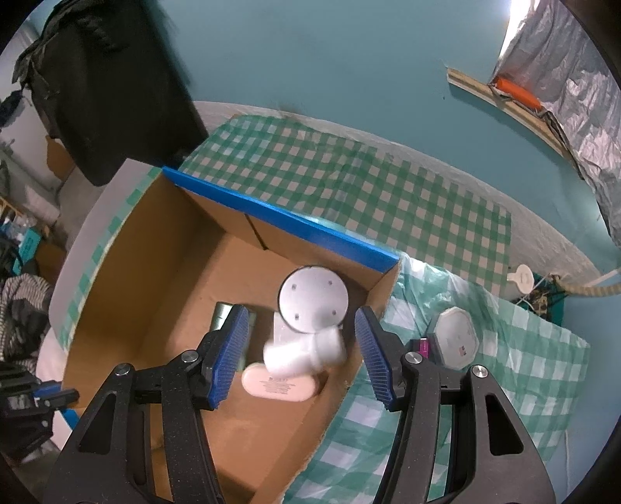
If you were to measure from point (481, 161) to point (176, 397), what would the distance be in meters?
0.823

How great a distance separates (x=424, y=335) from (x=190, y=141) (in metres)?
1.248

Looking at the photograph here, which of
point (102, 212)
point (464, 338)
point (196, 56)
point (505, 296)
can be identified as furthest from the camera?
point (196, 56)

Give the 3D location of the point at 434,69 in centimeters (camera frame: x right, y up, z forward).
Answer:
(32.8, 44.3, 39.0)

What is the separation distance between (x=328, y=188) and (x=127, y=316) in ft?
2.007

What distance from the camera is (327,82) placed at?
59.4 centimetres

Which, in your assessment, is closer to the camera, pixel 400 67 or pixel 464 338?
pixel 464 338

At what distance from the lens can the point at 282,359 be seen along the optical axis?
18.1cm

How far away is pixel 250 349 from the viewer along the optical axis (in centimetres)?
23.7

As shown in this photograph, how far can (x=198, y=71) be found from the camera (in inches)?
28.16

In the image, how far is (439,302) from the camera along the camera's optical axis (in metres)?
0.234

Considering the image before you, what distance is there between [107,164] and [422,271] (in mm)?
1132

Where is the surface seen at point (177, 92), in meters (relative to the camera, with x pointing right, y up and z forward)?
(-0.552, 0.712, 0.800)

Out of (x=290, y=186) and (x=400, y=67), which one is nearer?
(x=400, y=67)

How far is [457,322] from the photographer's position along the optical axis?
206mm

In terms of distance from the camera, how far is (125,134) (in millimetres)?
705

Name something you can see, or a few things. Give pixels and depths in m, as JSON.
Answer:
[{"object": "checked tablecloth", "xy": [388, 202], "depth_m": 0.666}, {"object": "cardboard box", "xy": [155, 295], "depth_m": 0.249}]

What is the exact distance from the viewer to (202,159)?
80.3cm
